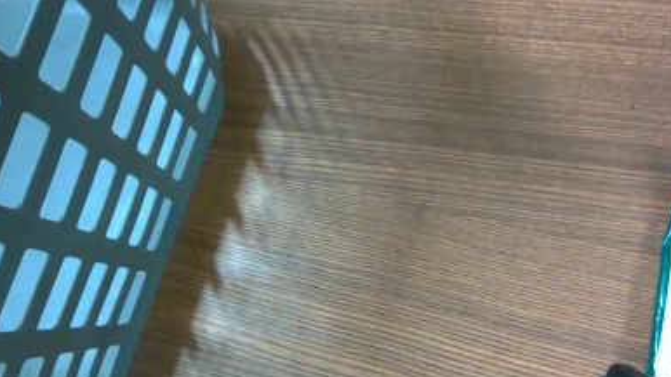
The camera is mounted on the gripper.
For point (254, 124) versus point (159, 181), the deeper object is point (254, 124).
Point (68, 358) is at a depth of 22.6 centimeters.
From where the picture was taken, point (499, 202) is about 29.8 centimeters away.
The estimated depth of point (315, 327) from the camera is 29.6 centimeters.
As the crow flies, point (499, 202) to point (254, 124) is 14.5 centimeters.
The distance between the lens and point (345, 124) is 32.3 centimeters.
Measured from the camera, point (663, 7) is 31.1 centimeters away.
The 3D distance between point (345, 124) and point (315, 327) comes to 11.4 centimeters.
